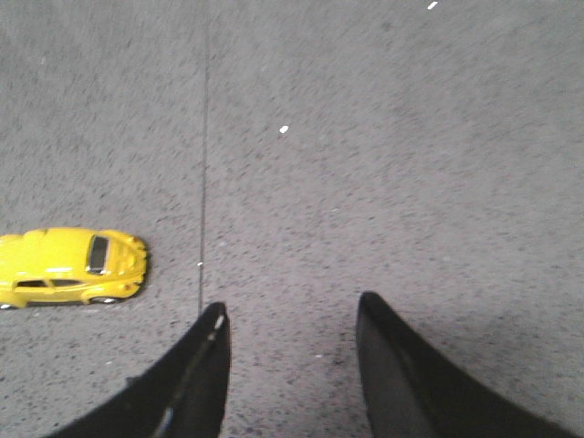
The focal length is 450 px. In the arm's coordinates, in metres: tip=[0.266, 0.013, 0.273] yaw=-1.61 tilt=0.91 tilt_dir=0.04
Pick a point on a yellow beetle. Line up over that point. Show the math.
Yellow beetle: pixel (49, 265)
Going straight down, the gripper lands at: (330, 413)
Offset right in the picture ≈ -0.160 m
Offset up in the picture ≈ 0.080 m
Picture right, in the arm's axes = (cos(yaw), sin(yaw)) = (cos(-1.61), sin(-1.61)) = (-0.039, -0.999)
Picture up, in the arm's axes = (-sin(yaw), cos(yaw)) = (0.999, -0.039)
Move = offset right · picture right + offset up · picture up = -0.160 · (-0.039, -0.999) + 0.080 · (0.999, -0.039) = (0.086, 0.157) m
Goal = tip + move = (0.266, 0.013) + (0.086, 0.157) = (0.352, 0.170) m
Length of the move = √(0.086² + 0.157²) = 0.179 m
Already lined up (within 0.02 m)? 0.179 ≥ 0.02, so no
